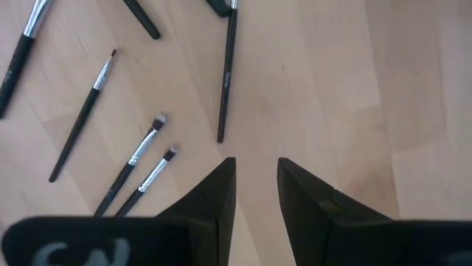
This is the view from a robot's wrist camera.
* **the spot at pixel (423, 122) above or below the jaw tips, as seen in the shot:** above
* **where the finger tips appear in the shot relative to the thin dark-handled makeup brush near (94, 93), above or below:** below
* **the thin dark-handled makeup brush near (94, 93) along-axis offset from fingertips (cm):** 9.6
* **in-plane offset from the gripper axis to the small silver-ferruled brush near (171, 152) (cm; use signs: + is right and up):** (-6.6, -3.2)
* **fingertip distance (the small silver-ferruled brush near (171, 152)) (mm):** 117
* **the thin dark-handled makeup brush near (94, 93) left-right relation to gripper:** left
